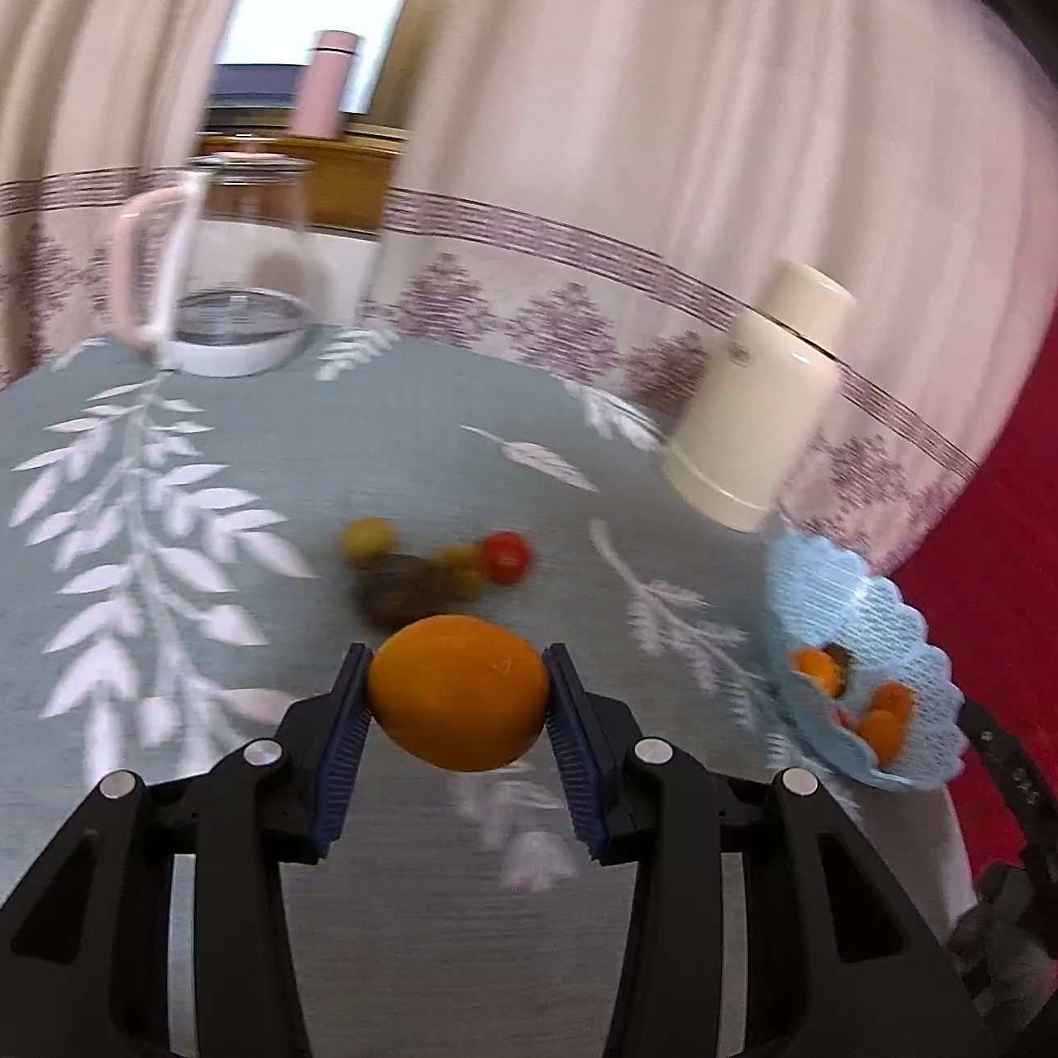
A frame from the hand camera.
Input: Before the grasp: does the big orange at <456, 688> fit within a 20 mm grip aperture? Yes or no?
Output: No
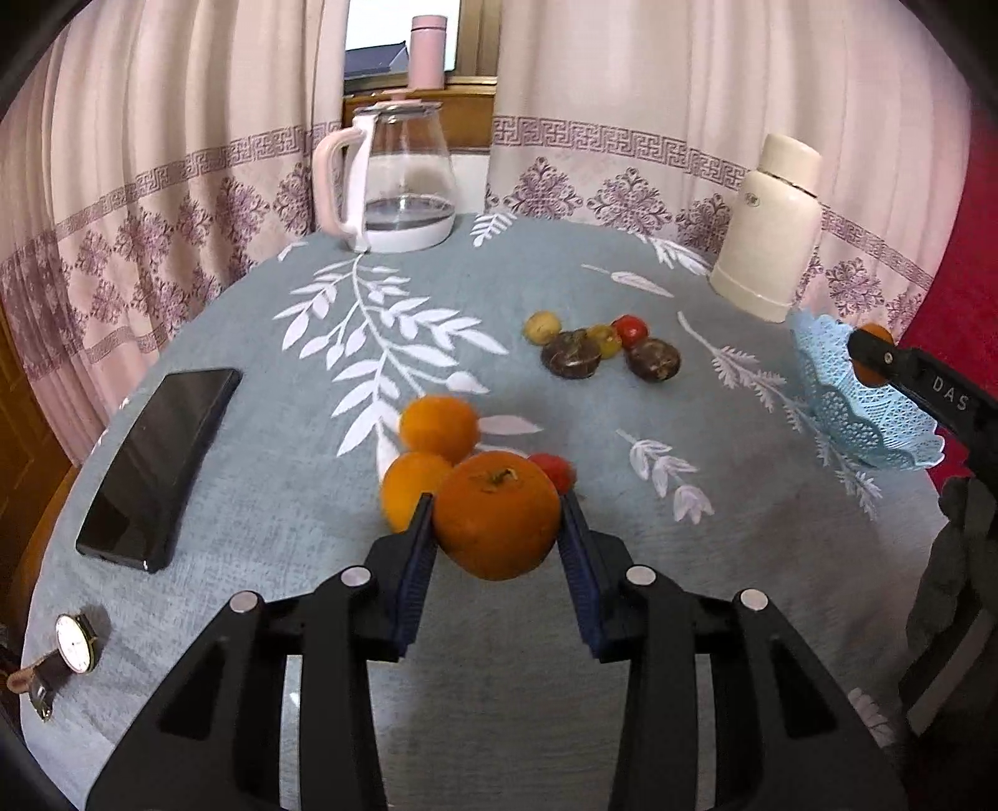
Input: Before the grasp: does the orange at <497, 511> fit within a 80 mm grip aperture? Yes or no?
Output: Yes
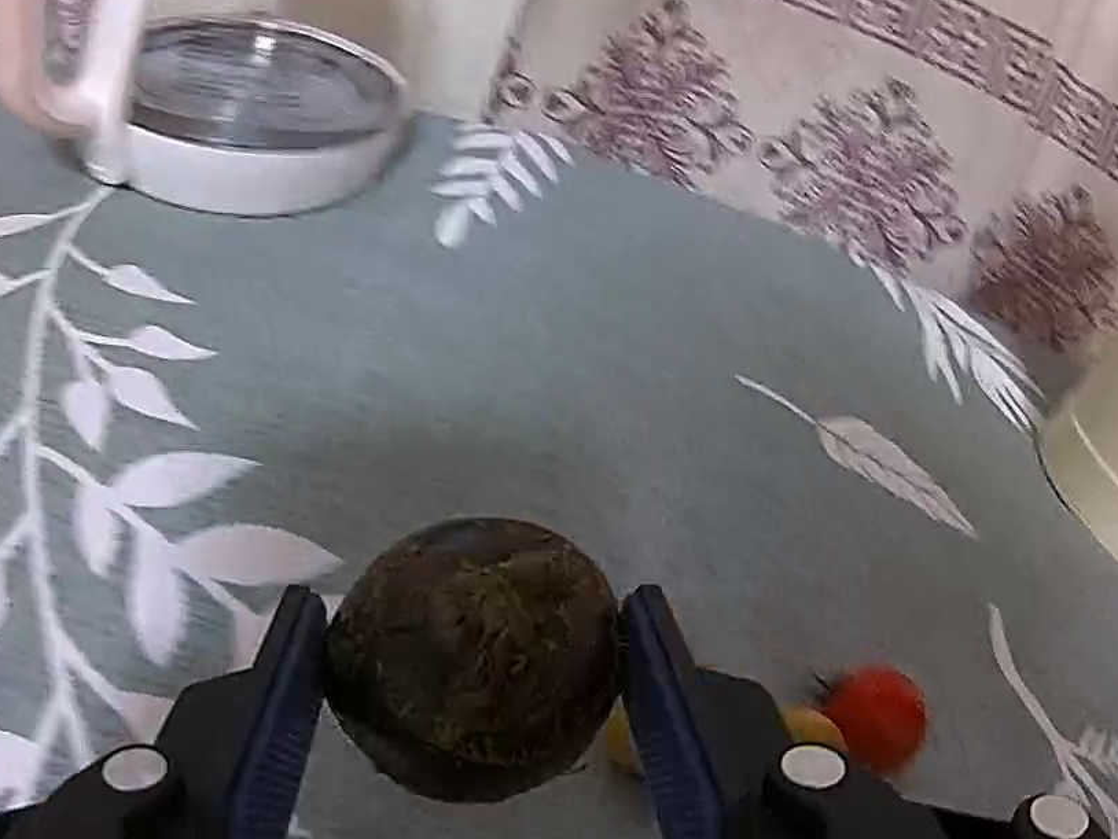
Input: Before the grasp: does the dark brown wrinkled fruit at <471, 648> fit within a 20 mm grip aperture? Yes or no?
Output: No
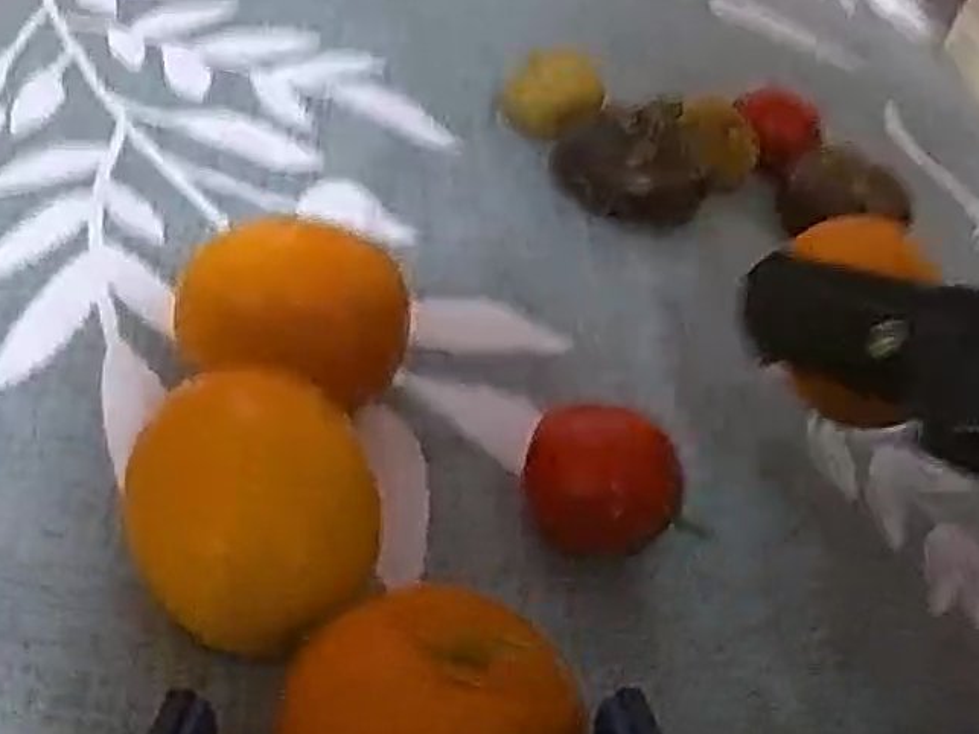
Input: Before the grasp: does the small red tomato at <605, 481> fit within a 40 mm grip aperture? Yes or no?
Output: Yes
